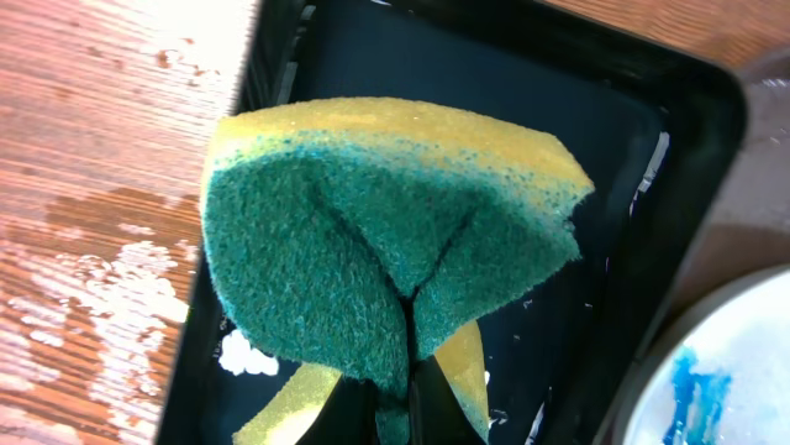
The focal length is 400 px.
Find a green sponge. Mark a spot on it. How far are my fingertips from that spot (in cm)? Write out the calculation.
Where the fingertips would meet: pixel (391, 365), depth ≈ 9.5 cm
Green sponge: pixel (385, 202), depth ≈ 6.9 cm
Ahead = object depth − fingertip depth = 6.9 − 9.5 = -2.6 cm
Right of the fingertips ≈ -0.1 cm
Down from the fingertips ≈ -3.7 cm
Distance = √(ahead² + right² + down²) = √((-2.6)² + (-0.1)² + (-3.7)²) = 4.5 cm
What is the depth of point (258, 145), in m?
0.07
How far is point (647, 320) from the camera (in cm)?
16.2
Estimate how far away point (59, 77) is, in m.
0.19
